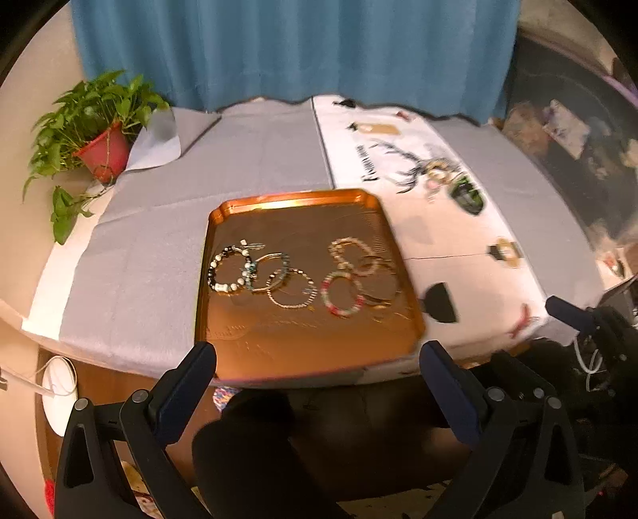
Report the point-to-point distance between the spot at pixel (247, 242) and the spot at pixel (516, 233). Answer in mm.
458 mm.
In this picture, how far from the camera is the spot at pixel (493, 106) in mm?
481 mm.
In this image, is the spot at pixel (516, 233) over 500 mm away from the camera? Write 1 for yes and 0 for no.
0
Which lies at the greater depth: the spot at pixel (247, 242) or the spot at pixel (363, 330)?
The spot at pixel (247, 242).
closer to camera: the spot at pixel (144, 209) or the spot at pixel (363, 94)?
The spot at pixel (144, 209).
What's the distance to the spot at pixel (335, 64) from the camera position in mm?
494 mm.
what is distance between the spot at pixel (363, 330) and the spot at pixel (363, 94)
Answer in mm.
603 mm.
